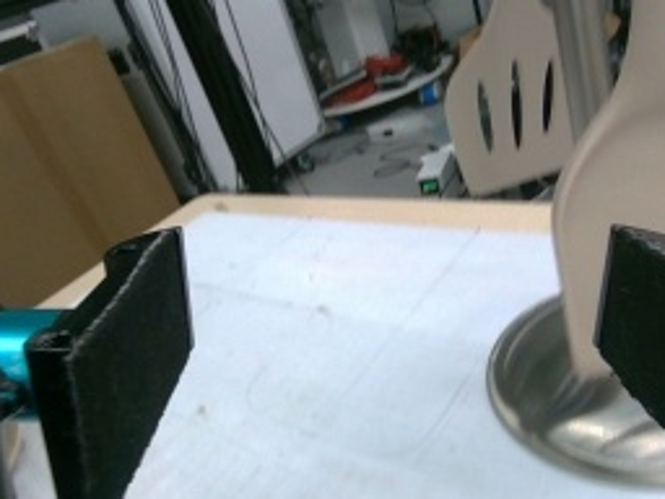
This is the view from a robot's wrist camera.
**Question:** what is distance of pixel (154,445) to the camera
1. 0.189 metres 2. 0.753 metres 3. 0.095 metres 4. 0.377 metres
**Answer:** 4.

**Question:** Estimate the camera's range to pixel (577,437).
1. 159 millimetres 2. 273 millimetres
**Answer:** 2.

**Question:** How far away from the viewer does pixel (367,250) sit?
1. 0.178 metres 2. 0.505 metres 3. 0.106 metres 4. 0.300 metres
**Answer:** 2.

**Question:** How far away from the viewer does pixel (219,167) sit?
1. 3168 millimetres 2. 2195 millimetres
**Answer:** 2.

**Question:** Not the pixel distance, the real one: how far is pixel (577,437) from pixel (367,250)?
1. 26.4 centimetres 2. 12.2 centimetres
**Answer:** 1.

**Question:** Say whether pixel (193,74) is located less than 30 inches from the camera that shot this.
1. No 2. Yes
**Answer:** 1.

